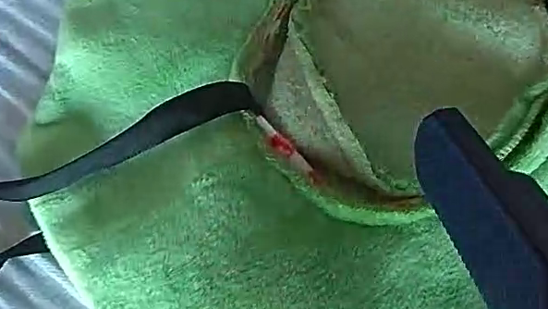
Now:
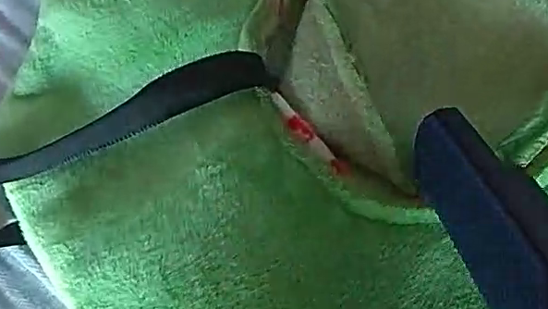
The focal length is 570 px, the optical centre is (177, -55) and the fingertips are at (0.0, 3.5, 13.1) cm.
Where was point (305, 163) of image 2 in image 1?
[286, 175]
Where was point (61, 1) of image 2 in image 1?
[75, 41]
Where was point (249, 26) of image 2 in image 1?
[239, 60]
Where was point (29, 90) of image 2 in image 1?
[49, 119]
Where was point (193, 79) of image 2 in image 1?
[189, 105]
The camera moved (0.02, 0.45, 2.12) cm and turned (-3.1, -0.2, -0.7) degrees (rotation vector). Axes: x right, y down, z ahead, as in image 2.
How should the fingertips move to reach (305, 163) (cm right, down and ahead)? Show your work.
In image 1: (286, 175)
Lens distortion: significant, but it mostly cancels in the depth
Corrected for the turn = (286, 175) rotated by (3.1, 0.2, 0.7) degrees = (283, 141)
Disparity in x = 283 - 305 = -22 px
Pixels from centre = 283 - 177 = 106 px
Depth = (focal length * move right - pixels from centre * move ahead) / disparity = (570 * 0.02 - 106 * 2.12) / (-22) = (11.4 - 224.72) / (-22) = -213.32 / (-22) = 9.7 cm
Right of the camera ≈ 2.3 cm
Down from the camera ≈ 4.0 cm
Offset = (right, down, depth) - fingertips = (2.3, 4.0, 9.7) - (0.0, 3.5, 13.1) = (2.3, 0.5, -3.4) cm
Is that point where the fingertips would close? maybe
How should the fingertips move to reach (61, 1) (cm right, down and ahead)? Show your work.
In image 1: (75, 41)
Lens distortion: small
Corrected for the turn = (75, 41) rotated by (3.1, 0.2, 0.7) degrees = (77, 8)
Disparity in x = 77 - 61 = 16 px
Pixels from centre = 77 - 177 = -100 px
Depth = (focal length * move right - pixels from centre * move ahead) / disparity = (570 * 0.02 - (-100) * 2.12) / 16 = (11.4 - (-212)) / 16 = 223.4 / 16 = 14.0 cm
Right of the camera = (x - centre x) * depth / focal length = (61 - 177) * 14.0 / 570 = -2.8 cm
Down from the camera = (y - centre y) * depth / focal length = (1 - (-55)) * 14.0 / 570 = 1.4 cm
Offset = (right, down, depth) - fingertips = (-2.8, 1.4, 14.0) - (0.0, 3.5, 13.1) = (-2.8, -2.1, 0.9) cm
Is that point where the fingertips would close? maybe
